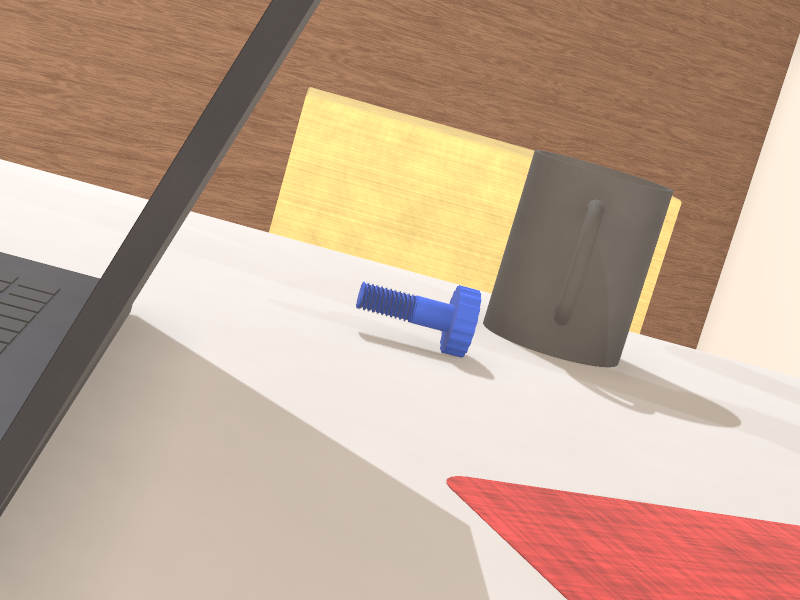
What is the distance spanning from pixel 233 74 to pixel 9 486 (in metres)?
0.114

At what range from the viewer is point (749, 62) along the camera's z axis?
492.9 cm

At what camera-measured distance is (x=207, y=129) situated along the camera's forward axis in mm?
350

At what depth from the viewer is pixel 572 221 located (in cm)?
89.4

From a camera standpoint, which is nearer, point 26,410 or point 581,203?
point 26,410

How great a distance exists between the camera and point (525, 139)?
453.3cm

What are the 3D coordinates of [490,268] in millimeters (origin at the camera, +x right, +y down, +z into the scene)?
(200, -70, 3316)

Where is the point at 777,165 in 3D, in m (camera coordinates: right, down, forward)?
(1.264, -0.450, 5.016)

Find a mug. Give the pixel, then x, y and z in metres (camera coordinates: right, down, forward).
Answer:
(576, 259), at (0.101, -0.023, 0.860)

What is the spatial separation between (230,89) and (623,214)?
57.0cm

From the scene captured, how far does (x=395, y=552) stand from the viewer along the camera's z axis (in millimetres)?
493

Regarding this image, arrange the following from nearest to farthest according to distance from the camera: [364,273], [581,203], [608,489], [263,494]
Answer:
1. [263,494]
2. [608,489]
3. [581,203]
4. [364,273]

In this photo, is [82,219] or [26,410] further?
[82,219]

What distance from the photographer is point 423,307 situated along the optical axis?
815 mm

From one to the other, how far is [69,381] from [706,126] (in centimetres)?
471.8

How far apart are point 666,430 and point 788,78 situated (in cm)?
446.3

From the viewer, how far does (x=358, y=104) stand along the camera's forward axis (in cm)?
339.9

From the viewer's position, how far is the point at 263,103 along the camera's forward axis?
158.48 inches
